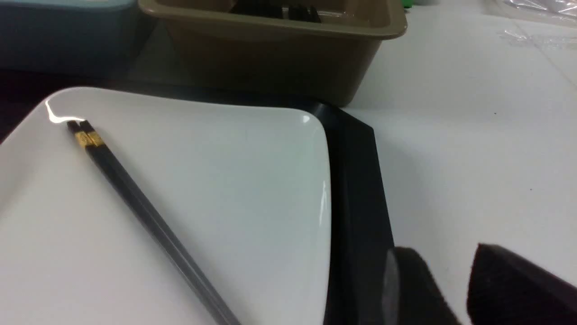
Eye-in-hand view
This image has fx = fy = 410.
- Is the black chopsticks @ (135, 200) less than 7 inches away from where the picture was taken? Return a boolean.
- false
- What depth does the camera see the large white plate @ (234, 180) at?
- about 12.0 inches
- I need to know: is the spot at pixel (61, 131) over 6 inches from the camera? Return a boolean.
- true
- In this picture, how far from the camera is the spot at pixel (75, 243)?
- about 10.3 inches
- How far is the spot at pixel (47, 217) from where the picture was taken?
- about 10.8 inches
